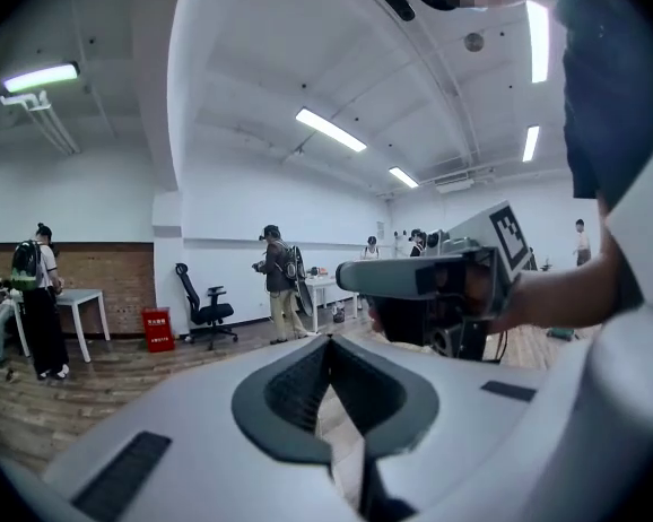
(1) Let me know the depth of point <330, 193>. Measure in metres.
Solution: around 3.895 m
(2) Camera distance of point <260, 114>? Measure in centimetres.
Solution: around 198.7 cm
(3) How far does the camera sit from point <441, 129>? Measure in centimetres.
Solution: around 234.3 cm
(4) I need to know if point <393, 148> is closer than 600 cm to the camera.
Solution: yes
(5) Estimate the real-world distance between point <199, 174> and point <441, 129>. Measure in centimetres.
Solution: around 436.2 cm
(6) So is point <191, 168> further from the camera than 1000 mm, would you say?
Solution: yes
